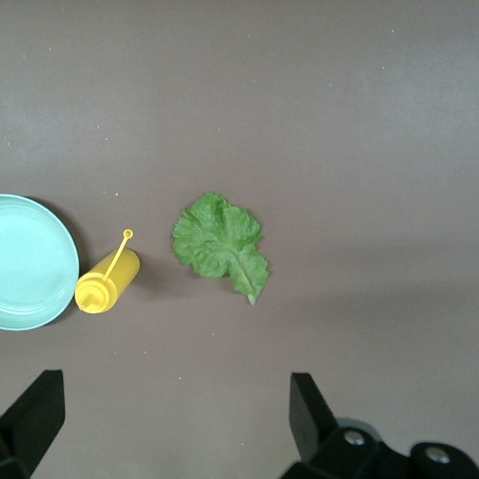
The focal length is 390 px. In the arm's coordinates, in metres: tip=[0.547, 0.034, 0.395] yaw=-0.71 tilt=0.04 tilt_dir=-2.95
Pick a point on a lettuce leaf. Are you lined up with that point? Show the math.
Lettuce leaf: at (216, 234)
Where the gripper would land: (203, 242)
Gap right in the image ≈ 0.019 m
Gap up in the image ≈ 0.012 m
Image right, in the arm's axes = (cos(yaw), sin(yaw)) = (cos(-0.71), sin(-0.71)) = (0.758, -0.652)
Image up, in the arm's axes = (-sin(yaw), cos(yaw)) = (0.652, 0.758)
Move = gap right × image right + gap up × image up = 0.019 × (0.758, -0.652) + 0.012 × (0.652, 0.758) = (0.022, -0.003) m
Target = tip + move = (0.547, 0.034) + (0.022, -0.003) = (0.569, 0.031) m
Distance to move = √(0.022² + (-0.003)²) = 0.022 m
Lined up (within 0.02 m)? 0.022 ≥ 0.02, so no
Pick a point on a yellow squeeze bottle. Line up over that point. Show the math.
Yellow squeeze bottle: at (102, 284)
Where the gripper would land: (203, 242)
Gap right in the image ≈ -0.104 m
Gap up in the image ≈ -0.023 m
Image right, in the arm's axes = (cos(yaw), sin(yaw)) = (cos(-0.71), sin(-0.71)) = (0.758, -0.652)
Image up, in the arm's axes = (-sin(yaw), cos(yaw)) = (0.652, 0.758)
Move = gap right × image right + gap up × image up = -0.104 × (0.758, -0.652) + (-0.023) × (0.652, 0.758) = (-0.094, 0.050) m
Target = tip + move = (0.547, 0.034) + (-0.094, 0.050) = (0.453, 0.084) m
Distance to move = √((-0.094)² + 0.050²) = 0.106 m
Lined up before the move (within 0.02 m)? 0.106 ≥ 0.02, so no
